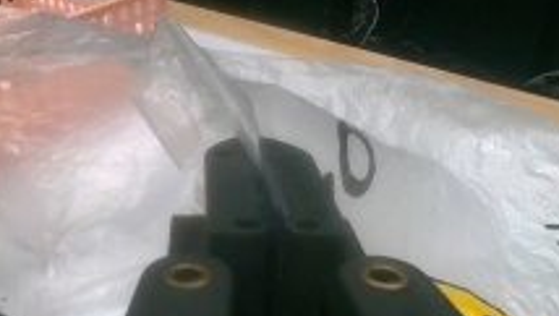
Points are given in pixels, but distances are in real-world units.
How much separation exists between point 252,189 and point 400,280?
0.030m

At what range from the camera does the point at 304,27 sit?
1.799 metres

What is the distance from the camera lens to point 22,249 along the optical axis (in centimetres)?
28.8

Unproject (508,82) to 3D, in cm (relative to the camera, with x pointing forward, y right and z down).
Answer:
(180.6, 67.5, -22.7)

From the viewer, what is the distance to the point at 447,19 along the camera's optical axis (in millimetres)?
1905

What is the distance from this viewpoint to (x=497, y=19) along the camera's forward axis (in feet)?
5.810

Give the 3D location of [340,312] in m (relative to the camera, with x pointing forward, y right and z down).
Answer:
(0.071, 0.007, 0.019)

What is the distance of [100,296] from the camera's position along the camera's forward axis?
10.24 inches

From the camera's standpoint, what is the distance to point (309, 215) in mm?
83

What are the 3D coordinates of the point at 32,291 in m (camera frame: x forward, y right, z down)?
(0.264, -0.121, 0.065)

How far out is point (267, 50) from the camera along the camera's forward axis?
1.836 ft

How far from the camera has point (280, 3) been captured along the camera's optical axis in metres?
1.728

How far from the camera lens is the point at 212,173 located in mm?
98
